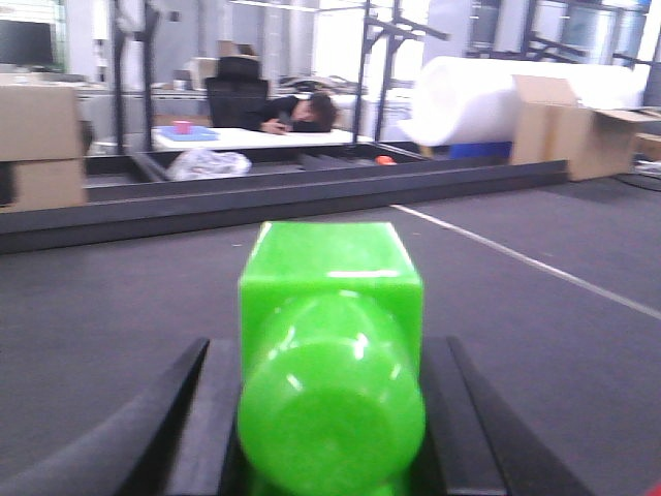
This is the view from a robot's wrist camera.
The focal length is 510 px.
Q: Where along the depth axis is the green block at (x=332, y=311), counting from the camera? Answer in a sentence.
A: That's 0.093 m.
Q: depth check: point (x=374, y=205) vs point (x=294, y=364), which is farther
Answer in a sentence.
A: I think point (x=374, y=205).
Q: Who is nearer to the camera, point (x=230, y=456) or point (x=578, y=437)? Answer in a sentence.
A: Point (x=230, y=456) is nearer the lens.
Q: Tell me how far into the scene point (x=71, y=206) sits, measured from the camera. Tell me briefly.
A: Roughly 1.007 m.
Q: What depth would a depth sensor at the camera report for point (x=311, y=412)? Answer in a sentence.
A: I'd estimate 0.082 m.
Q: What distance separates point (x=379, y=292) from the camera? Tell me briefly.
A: Approximately 0.100 m.
